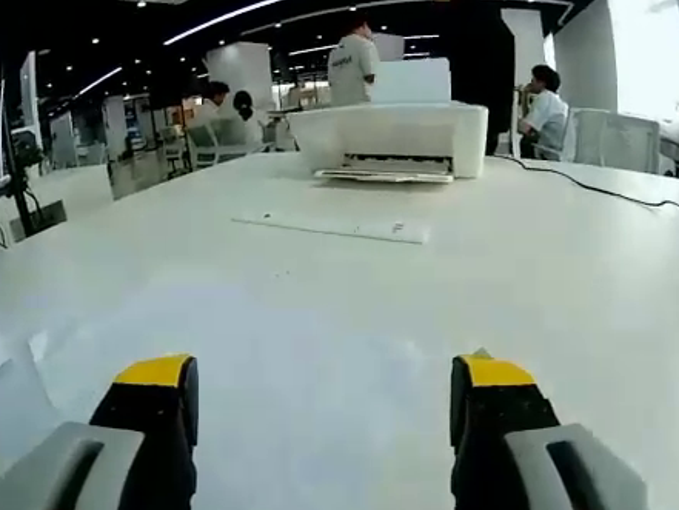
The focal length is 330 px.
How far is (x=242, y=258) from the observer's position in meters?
0.360

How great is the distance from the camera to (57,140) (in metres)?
2.695

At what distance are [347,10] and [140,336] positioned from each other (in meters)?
5.748

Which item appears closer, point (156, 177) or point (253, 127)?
point (253, 127)

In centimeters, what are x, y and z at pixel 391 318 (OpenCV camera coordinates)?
(4.0, 4.9, 24.6)

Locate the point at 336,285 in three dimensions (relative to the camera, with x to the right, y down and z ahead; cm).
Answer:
(-0.3, 2.8, 29.6)

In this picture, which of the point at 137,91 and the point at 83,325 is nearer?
the point at 83,325

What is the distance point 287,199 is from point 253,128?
270.1cm

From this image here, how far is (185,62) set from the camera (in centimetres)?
431.9

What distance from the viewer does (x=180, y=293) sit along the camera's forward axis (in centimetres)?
29.0

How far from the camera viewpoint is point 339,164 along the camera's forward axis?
723 millimetres

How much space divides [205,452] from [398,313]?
0.172 m

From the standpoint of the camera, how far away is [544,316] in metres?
0.219

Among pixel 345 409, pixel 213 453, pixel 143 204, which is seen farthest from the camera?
pixel 143 204

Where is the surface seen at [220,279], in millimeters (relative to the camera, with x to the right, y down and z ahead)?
(-120, 27, 316)

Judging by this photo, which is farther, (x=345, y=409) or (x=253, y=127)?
(x=253, y=127)

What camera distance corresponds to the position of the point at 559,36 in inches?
147.36

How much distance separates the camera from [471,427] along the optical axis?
73 millimetres

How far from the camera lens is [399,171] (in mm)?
628

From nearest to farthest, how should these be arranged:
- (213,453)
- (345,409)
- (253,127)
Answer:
(213,453), (345,409), (253,127)

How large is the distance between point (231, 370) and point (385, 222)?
0.950ft

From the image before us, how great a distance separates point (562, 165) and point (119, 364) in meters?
0.992

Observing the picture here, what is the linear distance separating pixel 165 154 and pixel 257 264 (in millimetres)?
4931
